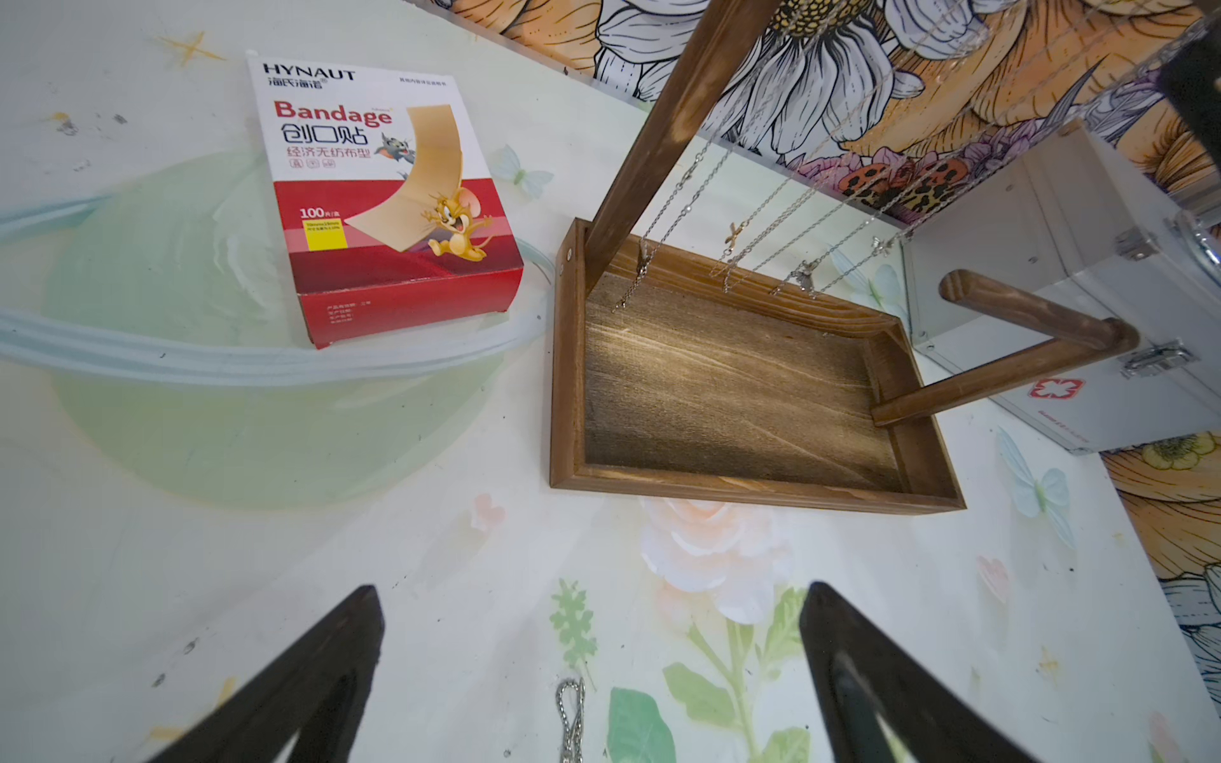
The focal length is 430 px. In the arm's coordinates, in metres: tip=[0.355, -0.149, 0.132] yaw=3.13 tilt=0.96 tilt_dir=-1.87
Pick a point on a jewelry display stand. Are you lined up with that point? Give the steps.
Jewelry display stand: pixel (744, 393)
Spot straight below the gripper: (495, 596)
Error right in the image ≈ 0.168 m
Error up in the image ≈ 0.123 m
Image right, in the arm's axes = (cos(yaw), sin(yaw)) = (cos(3.13), sin(3.13)) = (-1.000, 0.012)
Image up, in the arm's axes = (-sin(yaw), cos(yaw)) = (-0.012, -1.000)
Move = error right * image right + error up * image up = 0.168 * (-1.000, 0.012) + 0.123 * (-0.012, -1.000) = (-0.169, -0.121) m
Target = tip + move = (0.355, -0.149) + (-0.169, -0.121) = (0.186, -0.270) m
Distance to move = sqrt((-0.169)^2 + (-0.121)^2) = 0.208 m
Lined up (within 0.02 m)? 0.208 >= 0.02, so no
